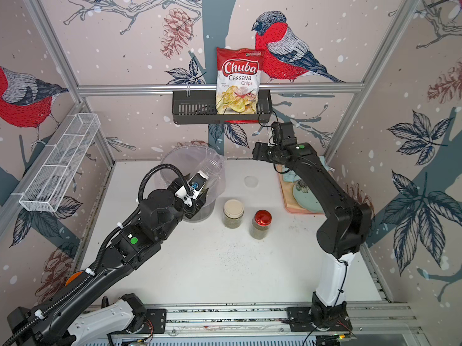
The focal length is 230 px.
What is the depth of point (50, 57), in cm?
82.5
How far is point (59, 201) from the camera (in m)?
0.691
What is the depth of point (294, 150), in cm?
64.8
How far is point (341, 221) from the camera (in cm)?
50.6
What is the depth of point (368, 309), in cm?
77.8
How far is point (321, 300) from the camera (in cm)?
65.3
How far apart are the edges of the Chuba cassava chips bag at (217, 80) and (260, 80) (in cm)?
16.9
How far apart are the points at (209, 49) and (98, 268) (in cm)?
83.6
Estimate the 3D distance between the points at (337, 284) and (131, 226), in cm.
55.9
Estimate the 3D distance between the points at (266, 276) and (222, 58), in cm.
84.7
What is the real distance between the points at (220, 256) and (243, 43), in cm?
83.4
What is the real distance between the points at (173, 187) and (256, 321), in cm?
55.6
